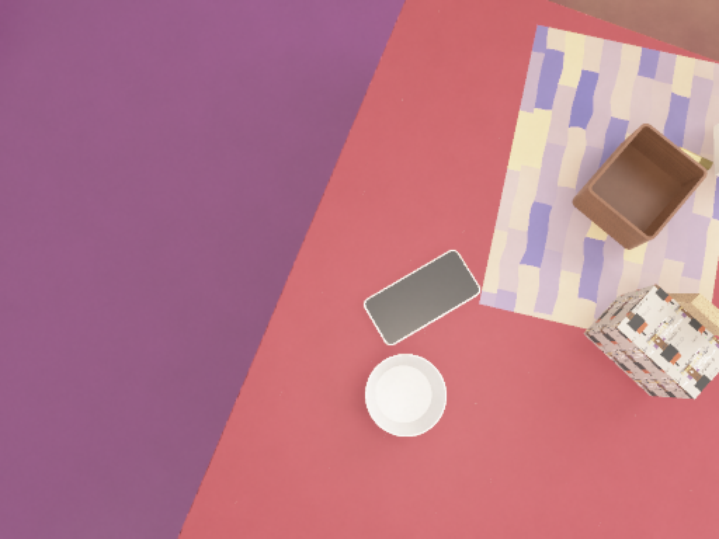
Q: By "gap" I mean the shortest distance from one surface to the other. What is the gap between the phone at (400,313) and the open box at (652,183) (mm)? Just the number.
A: 177
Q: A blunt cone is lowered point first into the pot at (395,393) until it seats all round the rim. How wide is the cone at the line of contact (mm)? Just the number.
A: 100
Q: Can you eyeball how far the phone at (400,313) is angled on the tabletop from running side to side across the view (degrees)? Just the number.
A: 30
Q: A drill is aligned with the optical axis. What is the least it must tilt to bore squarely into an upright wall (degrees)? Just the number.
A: 81
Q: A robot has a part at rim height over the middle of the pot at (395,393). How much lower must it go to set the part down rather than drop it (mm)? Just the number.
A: 48
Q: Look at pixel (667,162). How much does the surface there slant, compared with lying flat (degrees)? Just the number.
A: 90
